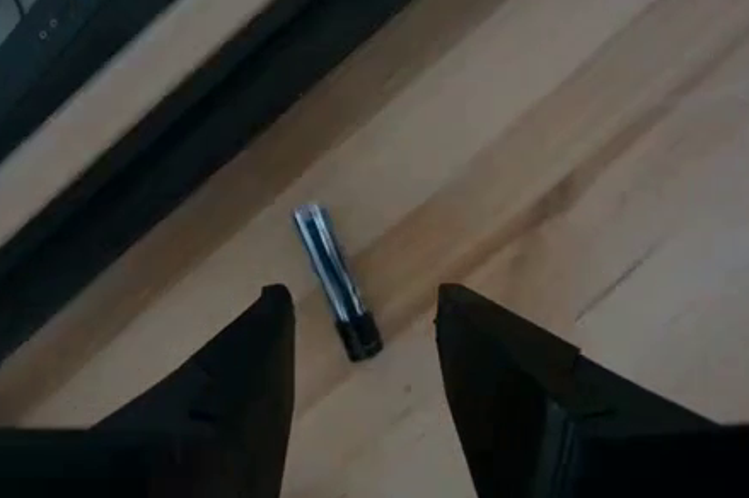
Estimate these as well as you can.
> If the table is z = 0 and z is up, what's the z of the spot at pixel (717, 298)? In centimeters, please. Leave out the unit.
0.0
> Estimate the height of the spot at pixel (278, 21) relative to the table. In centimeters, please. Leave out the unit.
1.7
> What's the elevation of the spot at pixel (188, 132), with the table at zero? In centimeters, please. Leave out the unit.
1.5
